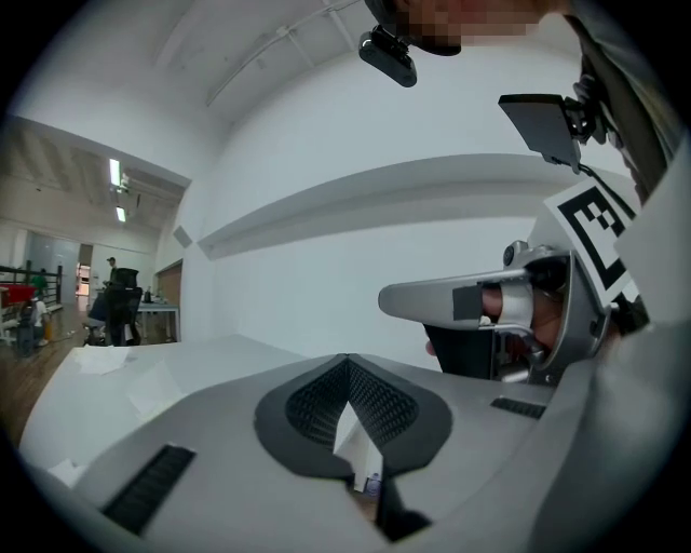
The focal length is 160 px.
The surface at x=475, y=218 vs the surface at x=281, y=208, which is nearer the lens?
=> The surface at x=475, y=218.
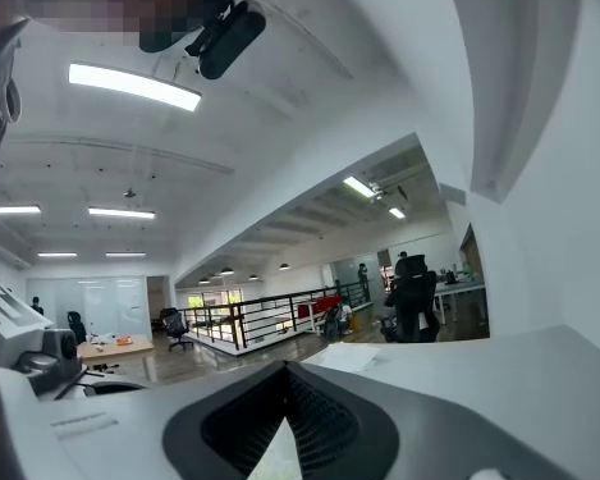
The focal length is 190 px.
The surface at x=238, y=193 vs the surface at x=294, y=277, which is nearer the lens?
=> The surface at x=238, y=193.
